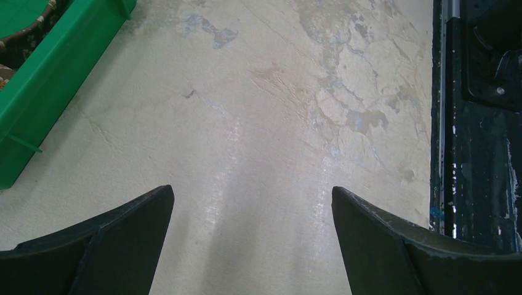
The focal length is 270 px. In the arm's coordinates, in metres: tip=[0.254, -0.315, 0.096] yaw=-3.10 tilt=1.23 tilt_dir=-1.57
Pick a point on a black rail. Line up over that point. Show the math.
Black rail: pixel (480, 123)
Where the gripper would land: (243, 214)
Gap right in the image ≈ 0.265 m
Gap up in the image ≈ 0.107 m
Image right, in the arm's axes = (cos(yaw), sin(yaw)) = (cos(-3.10), sin(-3.10)) = (-0.999, -0.042)
Image up, in the arm's axes = (-sin(yaw), cos(yaw)) = (0.042, -0.999)
Move = gap right × image right + gap up × image up = 0.265 × (-0.999, -0.042) + 0.107 × (0.042, -0.999) = (-0.260, -0.118) m
New position = tip + move = (0.254, -0.315) + (-0.260, -0.118) = (-0.006, -0.433) m
Length of the move = √((-0.260)² + (-0.118)²) = 0.286 m
Lined up before the move (within 0.02 m)? 0.286 ≥ 0.02, so no
